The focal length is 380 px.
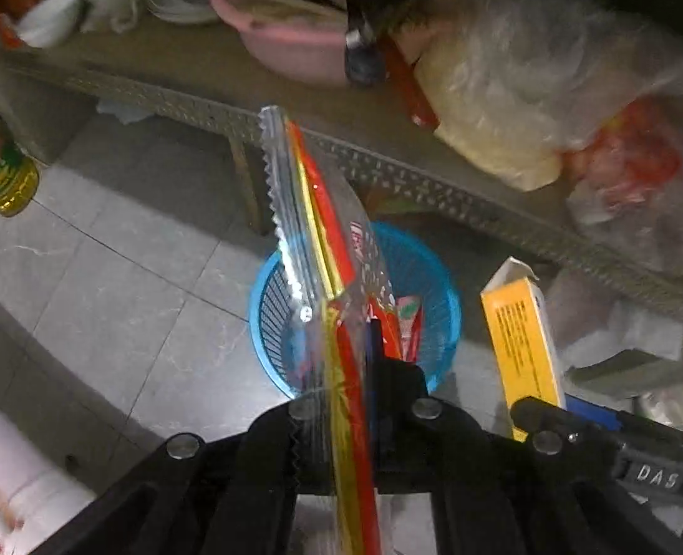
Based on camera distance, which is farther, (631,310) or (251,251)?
(251,251)

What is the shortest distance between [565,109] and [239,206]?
613 mm

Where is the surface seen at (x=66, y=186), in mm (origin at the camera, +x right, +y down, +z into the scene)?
(-661, -200, 728)

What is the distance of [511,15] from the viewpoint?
0.814 ft

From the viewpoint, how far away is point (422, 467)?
0.247 feet

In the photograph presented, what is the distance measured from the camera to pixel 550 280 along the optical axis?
0.614 m

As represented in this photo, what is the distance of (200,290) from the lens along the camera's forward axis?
669mm

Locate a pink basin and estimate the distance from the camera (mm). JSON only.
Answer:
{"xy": [293, 40], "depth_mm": 290}

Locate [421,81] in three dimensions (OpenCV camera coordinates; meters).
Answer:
(0.079, -0.192, 0.338)

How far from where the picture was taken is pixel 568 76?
260 mm

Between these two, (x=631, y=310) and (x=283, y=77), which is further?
(x=631, y=310)

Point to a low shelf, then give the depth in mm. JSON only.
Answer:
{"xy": [207, 71], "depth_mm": 387}

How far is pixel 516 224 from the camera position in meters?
0.360

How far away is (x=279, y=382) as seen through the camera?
422mm

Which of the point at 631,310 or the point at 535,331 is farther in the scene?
the point at 631,310

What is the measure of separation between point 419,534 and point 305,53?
706 mm

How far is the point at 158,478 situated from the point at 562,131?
34.9 centimetres

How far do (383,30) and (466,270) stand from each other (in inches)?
21.19

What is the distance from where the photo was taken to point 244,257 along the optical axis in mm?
699
